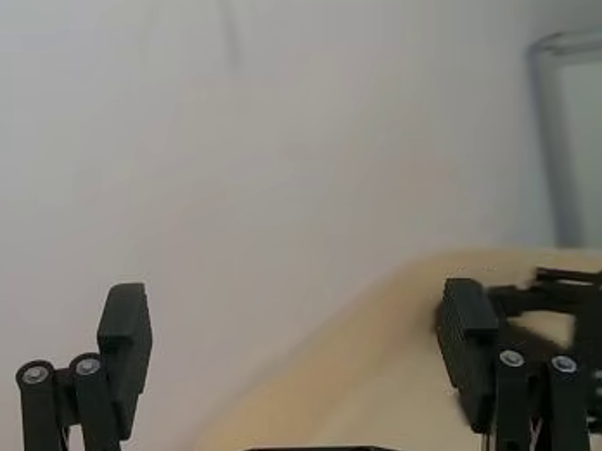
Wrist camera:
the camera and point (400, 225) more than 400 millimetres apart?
Yes
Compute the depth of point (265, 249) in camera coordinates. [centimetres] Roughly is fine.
53 centimetres
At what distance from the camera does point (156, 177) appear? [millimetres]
460 millimetres
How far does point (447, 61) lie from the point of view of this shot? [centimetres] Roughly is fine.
67 centimetres
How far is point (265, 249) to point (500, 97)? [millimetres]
355 millimetres
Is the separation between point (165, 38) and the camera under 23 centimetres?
No
